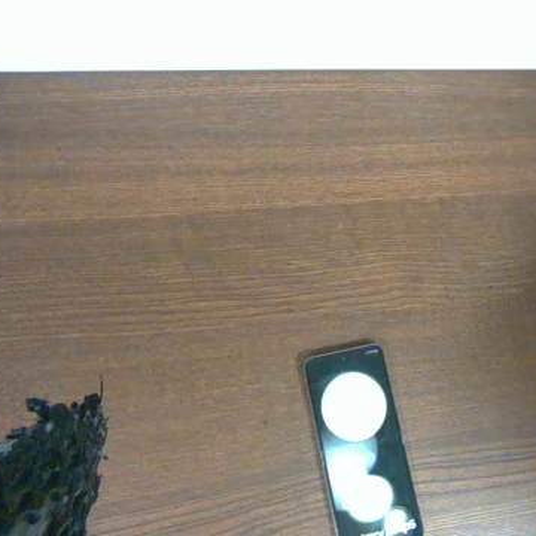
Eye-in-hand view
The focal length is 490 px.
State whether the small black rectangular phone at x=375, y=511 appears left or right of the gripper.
right
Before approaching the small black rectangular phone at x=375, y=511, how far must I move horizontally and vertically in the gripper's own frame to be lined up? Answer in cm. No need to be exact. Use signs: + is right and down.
(3, 28)
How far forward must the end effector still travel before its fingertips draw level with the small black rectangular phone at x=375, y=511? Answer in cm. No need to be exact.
20
